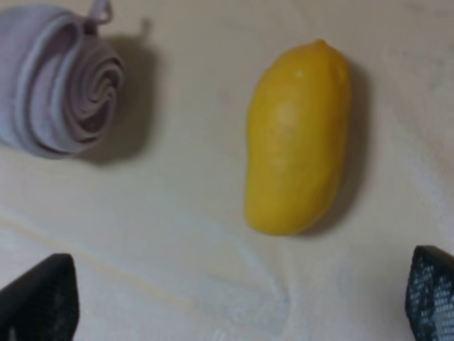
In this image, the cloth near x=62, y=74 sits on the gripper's left.
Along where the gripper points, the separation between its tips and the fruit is 13 centimeters.
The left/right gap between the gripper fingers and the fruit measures 4 centimeters to the right.
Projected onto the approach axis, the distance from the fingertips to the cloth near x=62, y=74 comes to 16 centimeters.
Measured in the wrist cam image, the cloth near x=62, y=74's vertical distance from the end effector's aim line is 3 centimeters up.
